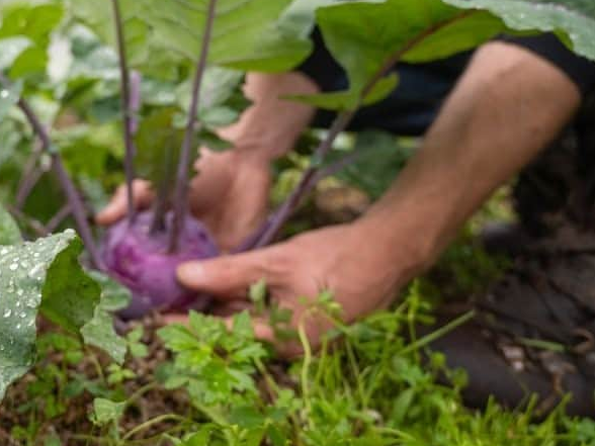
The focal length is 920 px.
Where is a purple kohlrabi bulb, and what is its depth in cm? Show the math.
Location: (155, 262)
Edge pixels: (104, 241), (204, 298)
Span in pixels = sqrt((204 - 104)^2 + (298 - 241)^2) = 115 px
Physical span ≈ 8.0 cm
Depth = focal length * physical span / span in pixels = 920 * 8.0 / 115 = 64.0 cm
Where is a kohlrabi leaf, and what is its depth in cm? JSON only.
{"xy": [528, 2], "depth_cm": 54.1}
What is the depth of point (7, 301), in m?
0.412
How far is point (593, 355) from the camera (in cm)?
64.5
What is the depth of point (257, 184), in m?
0.773
